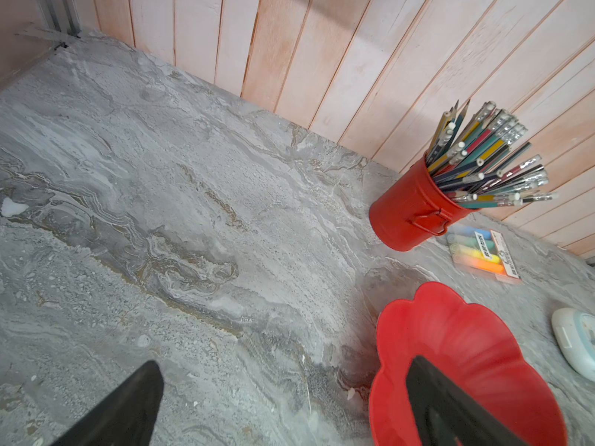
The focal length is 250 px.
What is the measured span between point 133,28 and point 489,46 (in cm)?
53.7

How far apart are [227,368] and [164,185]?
0.211 metres

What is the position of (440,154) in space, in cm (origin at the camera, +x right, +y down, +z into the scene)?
(16.3, -7.3, 29.9)

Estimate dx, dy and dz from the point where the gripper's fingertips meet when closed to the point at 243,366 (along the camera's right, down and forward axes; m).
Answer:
(-0.048, 0.080, 0.150)

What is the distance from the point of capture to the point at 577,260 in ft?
1.982

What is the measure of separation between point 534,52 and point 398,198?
266 mm

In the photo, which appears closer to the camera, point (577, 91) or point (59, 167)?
point (59, 167)

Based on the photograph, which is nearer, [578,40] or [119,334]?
[119,334]

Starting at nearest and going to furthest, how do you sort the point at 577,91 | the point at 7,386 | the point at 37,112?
the point at 7,386 → the point at 37,112 → the point at 577,91

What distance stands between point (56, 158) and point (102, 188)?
6.0 centimetres

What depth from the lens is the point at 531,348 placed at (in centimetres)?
40.8

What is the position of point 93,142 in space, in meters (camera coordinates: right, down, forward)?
(-0.250, -0.092, 0.296)

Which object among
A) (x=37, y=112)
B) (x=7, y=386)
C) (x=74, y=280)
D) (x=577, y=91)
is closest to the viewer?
(x=7, y=386)

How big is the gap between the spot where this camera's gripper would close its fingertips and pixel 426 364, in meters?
0.051

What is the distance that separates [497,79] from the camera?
399 mm

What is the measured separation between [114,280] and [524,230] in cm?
80.9

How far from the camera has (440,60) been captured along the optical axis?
1.277ft

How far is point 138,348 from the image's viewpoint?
0.710ft

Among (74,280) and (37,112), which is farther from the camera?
(37,112)

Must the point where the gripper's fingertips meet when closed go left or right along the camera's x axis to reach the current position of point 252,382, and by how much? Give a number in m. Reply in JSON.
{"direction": "left", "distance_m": 0.039}

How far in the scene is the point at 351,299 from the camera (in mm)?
325

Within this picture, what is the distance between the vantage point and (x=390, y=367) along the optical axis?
11.58 inches

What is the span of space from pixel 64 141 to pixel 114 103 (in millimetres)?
85

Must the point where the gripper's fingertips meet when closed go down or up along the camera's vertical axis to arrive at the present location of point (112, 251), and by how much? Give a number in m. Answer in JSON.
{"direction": "up", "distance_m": 0.026}

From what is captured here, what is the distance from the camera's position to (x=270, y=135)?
418 mm

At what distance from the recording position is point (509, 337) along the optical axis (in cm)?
32.7

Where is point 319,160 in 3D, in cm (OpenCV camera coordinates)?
(3.6, -9.9, 43.3)
